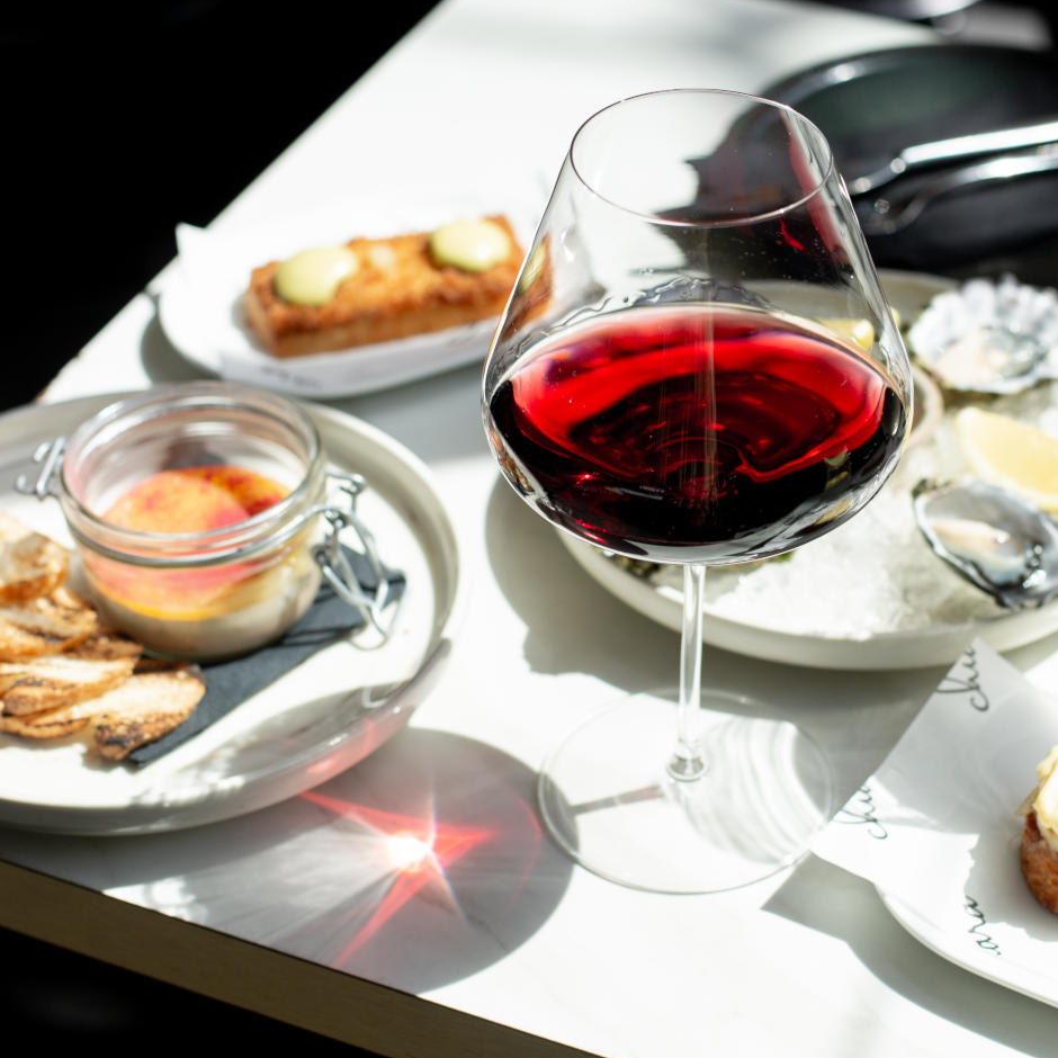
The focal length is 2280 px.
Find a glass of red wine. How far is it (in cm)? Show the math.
Location: (693, 445)
Endpoints: (683, 888), (705, 91)
Span in pixels = √((705 − 683)² + (888 − 91)²) = 797 px
True span ≈ 21.1 cm
Distance = focal length × true span / span in pixels = 2280 × 21.1 / 797 = 60.4 cm
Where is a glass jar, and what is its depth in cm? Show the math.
Location: (197, 516)
Endpoints: (175, 386), (216, 660)
Span in pixels = √((216 − 175)² + (660 − 386)²) = 277 px
True span ≈ 8.5 cm
Distance = focal length × true span / span in pixels = 2280 × 8.5 / 277 = 70.0 cm
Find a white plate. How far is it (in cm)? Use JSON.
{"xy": [904, 553], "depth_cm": 73.1}
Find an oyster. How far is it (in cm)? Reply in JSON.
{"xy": [1001, 335], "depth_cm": 80.5}
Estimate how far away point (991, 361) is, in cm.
80.0
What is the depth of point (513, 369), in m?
0.608
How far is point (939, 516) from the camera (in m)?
0.725
